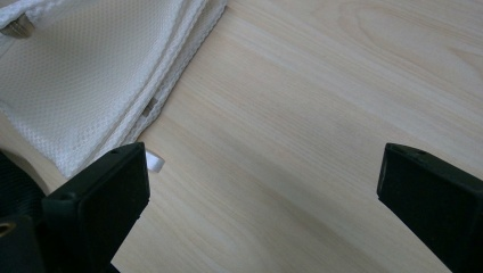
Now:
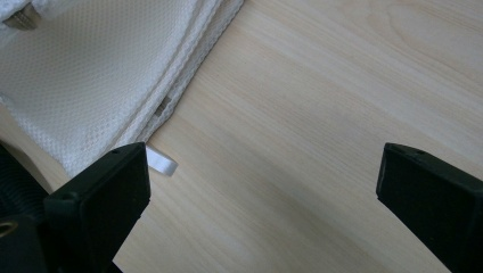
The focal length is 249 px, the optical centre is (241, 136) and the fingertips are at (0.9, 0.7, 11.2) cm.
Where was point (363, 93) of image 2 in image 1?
[336, 89]
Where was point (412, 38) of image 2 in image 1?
[379, 37]
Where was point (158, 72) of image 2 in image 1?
[145, 75]
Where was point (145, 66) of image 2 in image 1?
[132, 70]
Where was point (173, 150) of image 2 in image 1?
[160, 148]
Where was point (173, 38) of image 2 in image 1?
[158, 43]
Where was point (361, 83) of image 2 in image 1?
[333, 80]
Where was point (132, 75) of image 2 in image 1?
[121, 79]
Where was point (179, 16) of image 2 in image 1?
[163, 24]
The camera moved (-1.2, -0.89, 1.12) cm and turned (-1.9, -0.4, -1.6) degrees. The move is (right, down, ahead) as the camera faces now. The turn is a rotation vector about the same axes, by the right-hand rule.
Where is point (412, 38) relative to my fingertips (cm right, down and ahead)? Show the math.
Match in image 1: (379, 37)
Lens distortion: small
Without the rotation = (379, 37) rotated by (1.9, 0.4, 1.6) degrees = (386, 31)
Disparity in x = 386 - 412 = -26 px
Pixels from centre = 386 - 241 = 145 px
Depth = (focal length * move right - pixels from centre * move ahead) / disparity = (249 * (-1.2) - 145 * 1.12) / (-26) = (-298.8 - 162.4) / (-26) = -461.2 / (-26) = 17.7 cm
Right of the camera ~ 12.4 cm
Down from the camera ~ -7.1 cm
Offset = (right, down, depth) - fingertips = (12.4, -7.1, 17.7) - (0.9, 0.7, 11.2) = (11.5, -7.8, 6.5) cm
Would closing now pinch that exact spot? no
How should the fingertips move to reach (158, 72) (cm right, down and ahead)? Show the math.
Match in image 1: (145, 75)
Lens distortion: small
Without the rotation = (145, 75) rotated by (1.9, 0.4, 1.6) degrees = (148, 64)
Disparity in x = 148 - 158 = -10 px
Pixels from centre = 148 - 241 = -93 px
Depth = (focal length * move right - pixels from centre * move ahead) / disparity = (249 * (-1.2) - (-93) * 1.12) / (-10) = (-298.8 - (-104.16)) / (-10) = -194.64 / (-10) = 19.5 cm
Right of the camera = (x - centre x) * depth / focal length = (158 - 241) * 19.5 / 249 = -6.5 cm
Down from the camera = (y - centre y) * depth / focal length = (72 - 136) * 19.5 / 249 = -5.0 cm
Offset = (right, down, depth) - fingertips = (-6.5, -5.0, 19.5) - (0.9, 0.7, 11.2) = (-7.4, -5.7, 8.3) cm
Would closing now pinch that exact spot? no
